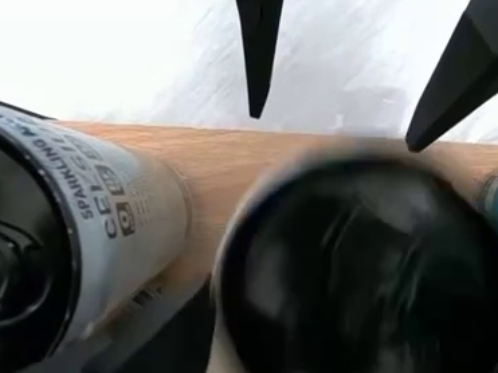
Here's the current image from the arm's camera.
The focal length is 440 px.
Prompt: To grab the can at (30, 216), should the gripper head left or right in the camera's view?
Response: left

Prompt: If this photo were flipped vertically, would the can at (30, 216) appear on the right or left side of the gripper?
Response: left

